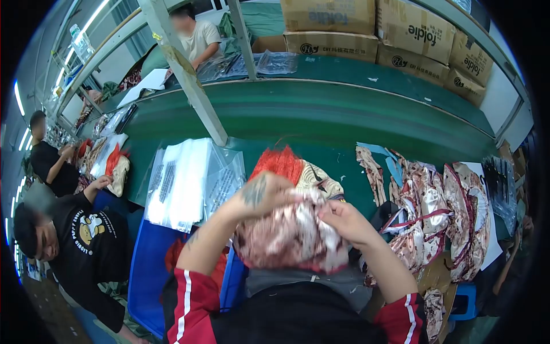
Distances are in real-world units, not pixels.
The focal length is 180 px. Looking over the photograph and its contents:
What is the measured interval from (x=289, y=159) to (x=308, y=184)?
0.282 ft

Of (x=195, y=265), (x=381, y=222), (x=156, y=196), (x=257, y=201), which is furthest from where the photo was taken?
(x=156, y=196)

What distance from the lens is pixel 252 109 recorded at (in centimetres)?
76.3

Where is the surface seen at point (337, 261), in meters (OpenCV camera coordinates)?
(0.136, 0.174, 0.312)

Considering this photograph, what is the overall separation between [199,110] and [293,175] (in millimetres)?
337

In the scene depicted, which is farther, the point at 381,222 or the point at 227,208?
the point at 381,222

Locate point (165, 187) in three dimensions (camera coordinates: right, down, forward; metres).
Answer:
(-0.402, 0.044, 0.588)

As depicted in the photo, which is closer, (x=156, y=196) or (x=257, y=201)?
(x=257, y=201)

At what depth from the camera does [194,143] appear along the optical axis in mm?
646

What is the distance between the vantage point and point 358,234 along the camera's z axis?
27.0 cm

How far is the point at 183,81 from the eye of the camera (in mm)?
375

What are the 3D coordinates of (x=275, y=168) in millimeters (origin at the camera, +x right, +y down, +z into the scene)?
(13, -21, 484)

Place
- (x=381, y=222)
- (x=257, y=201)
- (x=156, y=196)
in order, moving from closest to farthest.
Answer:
(x=257, y=201), (x=381, y=222), (x=156, y=196)

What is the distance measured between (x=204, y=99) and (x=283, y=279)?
60.7 centimetres

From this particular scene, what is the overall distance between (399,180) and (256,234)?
18.72 inches

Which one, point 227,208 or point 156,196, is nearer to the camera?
point 227,208

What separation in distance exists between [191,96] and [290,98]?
1.507ft

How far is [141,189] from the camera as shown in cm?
62.2

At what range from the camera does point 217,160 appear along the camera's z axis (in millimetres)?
610

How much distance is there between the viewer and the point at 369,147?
0.54 m

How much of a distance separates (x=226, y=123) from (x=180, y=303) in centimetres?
72.7

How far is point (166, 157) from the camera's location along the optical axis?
25.41 inches

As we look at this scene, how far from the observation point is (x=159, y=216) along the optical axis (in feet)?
1.76
